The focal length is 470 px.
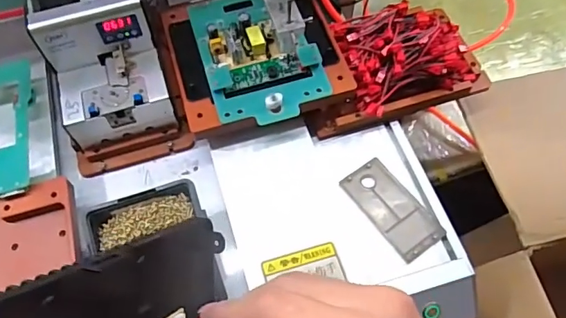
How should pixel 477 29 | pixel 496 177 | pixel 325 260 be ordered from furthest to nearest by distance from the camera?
pixel 477 29 → pixel 496 177 → pixel 325 260

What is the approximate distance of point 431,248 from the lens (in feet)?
1.744

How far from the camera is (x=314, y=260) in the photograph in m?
0.502

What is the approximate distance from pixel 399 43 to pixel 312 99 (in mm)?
138

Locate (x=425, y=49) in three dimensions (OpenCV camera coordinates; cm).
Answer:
(17.2, -13.2, 58.4)

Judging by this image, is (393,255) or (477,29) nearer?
(393,255)

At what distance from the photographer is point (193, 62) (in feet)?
1.872

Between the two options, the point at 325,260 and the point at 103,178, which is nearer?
the point at 325,260

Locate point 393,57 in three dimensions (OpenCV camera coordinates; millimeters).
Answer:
(134, -124, 589)

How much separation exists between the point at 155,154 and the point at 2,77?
223mm

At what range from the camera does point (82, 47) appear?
527mm

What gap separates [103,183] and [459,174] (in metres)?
0.515

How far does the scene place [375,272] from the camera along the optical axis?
1.688 ft

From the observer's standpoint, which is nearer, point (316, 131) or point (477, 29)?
point (316, 131)

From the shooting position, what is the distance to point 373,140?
598 millimetres

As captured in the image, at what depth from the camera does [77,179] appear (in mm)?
566

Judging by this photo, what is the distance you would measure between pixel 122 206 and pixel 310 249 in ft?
0.671

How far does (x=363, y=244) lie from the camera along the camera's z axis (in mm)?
532

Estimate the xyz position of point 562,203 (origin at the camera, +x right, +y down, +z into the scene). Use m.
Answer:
(0.336, 0.053, 0.591)

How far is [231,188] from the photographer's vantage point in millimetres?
539

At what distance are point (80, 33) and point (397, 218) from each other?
41.2 cm

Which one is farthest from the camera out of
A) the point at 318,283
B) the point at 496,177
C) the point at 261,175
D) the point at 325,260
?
the point at 496,177

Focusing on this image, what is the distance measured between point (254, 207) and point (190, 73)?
0.586 ft
